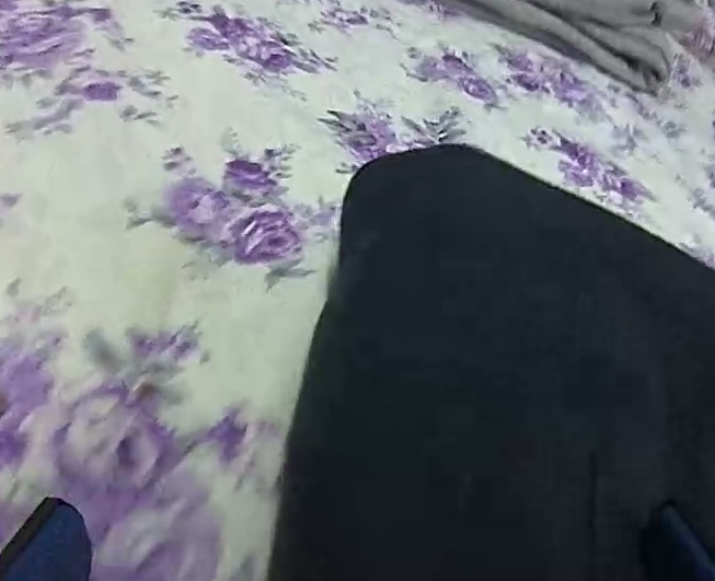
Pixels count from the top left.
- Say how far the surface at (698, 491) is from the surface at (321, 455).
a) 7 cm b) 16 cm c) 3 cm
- a
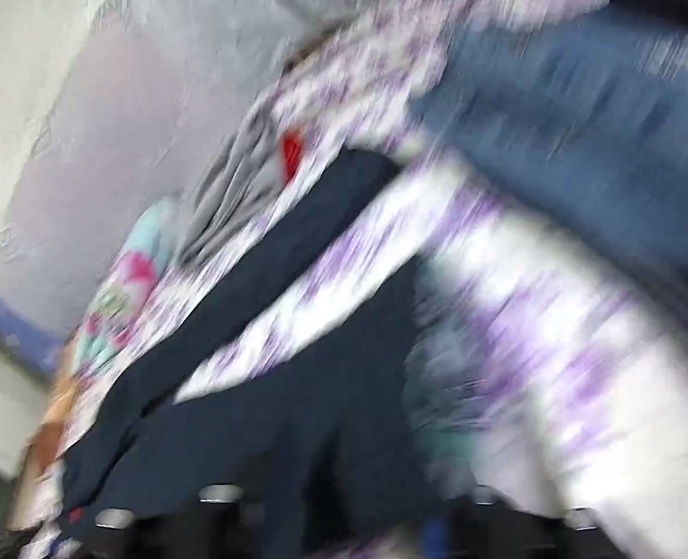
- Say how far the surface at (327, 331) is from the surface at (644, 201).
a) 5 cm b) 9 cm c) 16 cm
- c
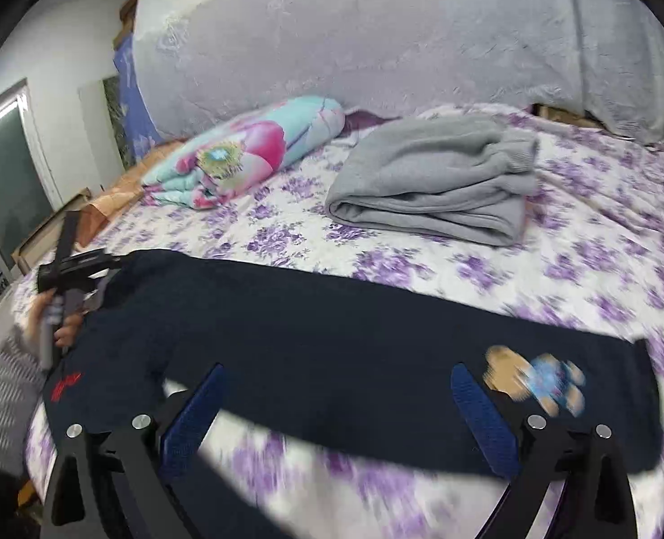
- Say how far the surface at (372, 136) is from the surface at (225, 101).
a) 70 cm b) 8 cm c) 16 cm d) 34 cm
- a
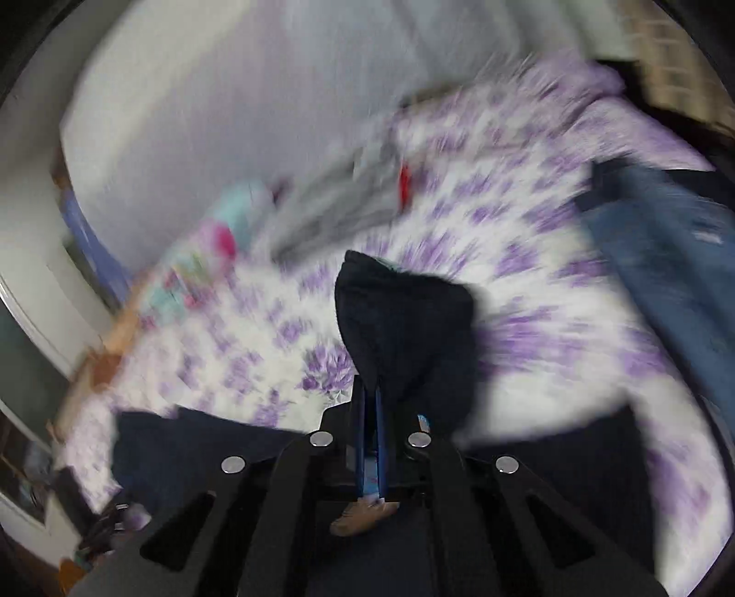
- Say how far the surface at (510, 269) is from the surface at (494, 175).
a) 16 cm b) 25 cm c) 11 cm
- b
